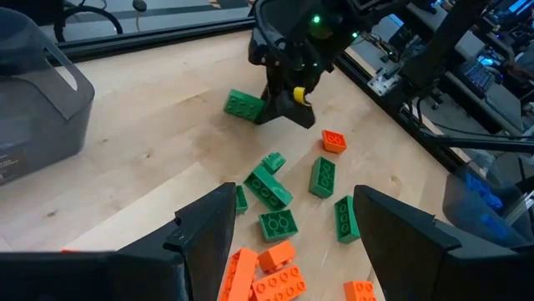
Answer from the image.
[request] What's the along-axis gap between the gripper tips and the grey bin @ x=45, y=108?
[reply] about 21.1 cm
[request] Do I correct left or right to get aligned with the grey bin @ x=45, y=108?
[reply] left
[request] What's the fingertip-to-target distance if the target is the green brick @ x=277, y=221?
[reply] about 24.9 cm
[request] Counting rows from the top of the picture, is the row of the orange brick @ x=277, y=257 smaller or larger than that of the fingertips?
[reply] larger
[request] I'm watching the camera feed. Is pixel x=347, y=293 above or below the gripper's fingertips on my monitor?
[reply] below
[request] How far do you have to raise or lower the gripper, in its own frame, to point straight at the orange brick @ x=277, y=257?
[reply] 15.9 cm down
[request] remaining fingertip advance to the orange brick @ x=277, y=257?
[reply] about 14.9 cm
